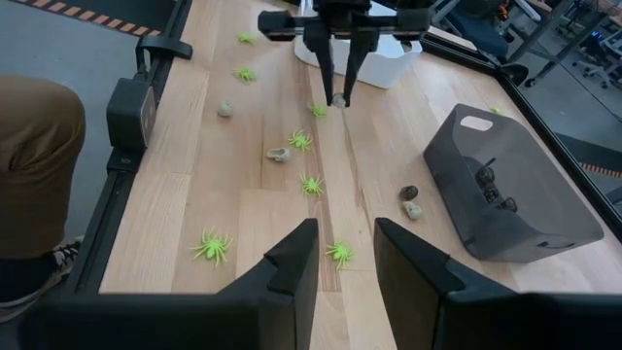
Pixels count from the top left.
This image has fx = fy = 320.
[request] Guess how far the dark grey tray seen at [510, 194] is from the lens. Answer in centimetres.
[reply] The dark grey tray seen at [510, 194] appears at a camera distance of 45.6 centimetres.
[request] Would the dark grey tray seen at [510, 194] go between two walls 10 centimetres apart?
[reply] No
